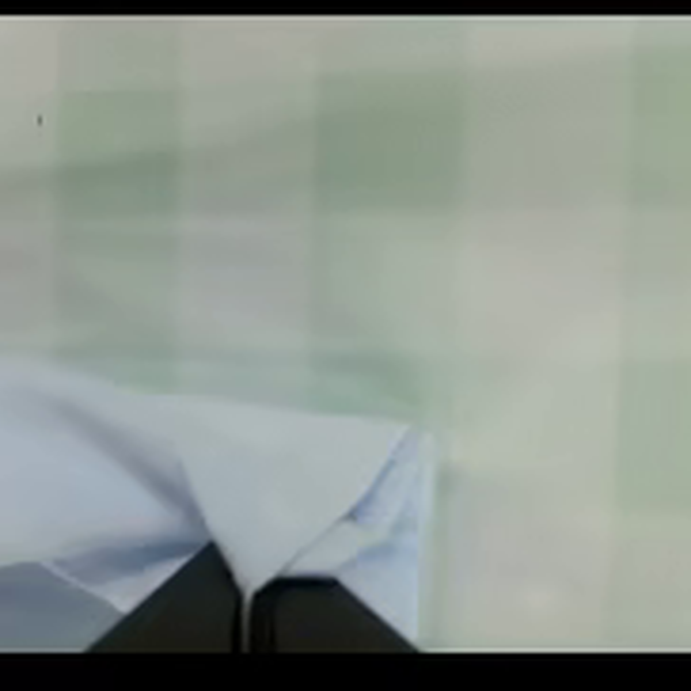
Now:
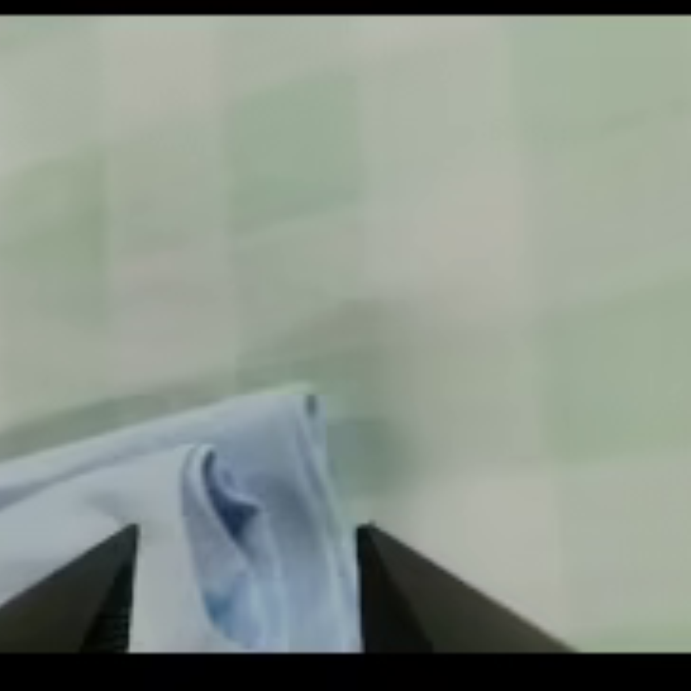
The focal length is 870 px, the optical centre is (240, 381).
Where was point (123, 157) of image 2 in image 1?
[181, 102]
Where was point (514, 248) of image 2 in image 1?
[569, 289]
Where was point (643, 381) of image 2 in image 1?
[661, 440]
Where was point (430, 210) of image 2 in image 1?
[495, 233]
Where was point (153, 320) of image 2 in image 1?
[194, 282]
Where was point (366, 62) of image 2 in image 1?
[458, 58]
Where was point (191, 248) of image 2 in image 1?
[243, 216]
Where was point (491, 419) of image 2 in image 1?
[513, 446]
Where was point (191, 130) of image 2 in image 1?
[259, 90]
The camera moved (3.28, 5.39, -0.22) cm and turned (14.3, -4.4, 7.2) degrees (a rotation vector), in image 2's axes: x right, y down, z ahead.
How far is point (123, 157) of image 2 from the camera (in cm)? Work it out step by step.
In image 1: (181, 102)
Lens distortion: small
Without the rotation = (181, 102) rotated by (-14.3, 4.4, -7.2) degrees = (230, 333)
Parallax in y = 333 - 157 = 176 px
Pixels from centre = 333 - 381 = -48 px
Depth = (focal length * move down - pixels from centre * move ahead) / parallax = (870 * 5.39 - (-48) * (-0.22)) / 176 = (4689.3 - 10.56) / 176 = 4678.74 / 176 = 26.6 cm
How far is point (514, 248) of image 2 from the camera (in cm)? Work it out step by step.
In image 1: (569, 289)
Lens distortion: small
Without the rotation = (569, 289) rotated by (-14.3, 4.4, -7.2) degrees = (647, 461)
Parallax in y = 461 - 248 = 213 px
Pixels from centre = 461 - 381 = 80 px
Depth = (focal length * move down - pixels from centre * move ahead) / parallax = (870 * 5.39 - 80 * (-0.22)) / 213 = (4689.3 - (-17.6)) / 213 = 4706.9 / 213 = 22.1 cm
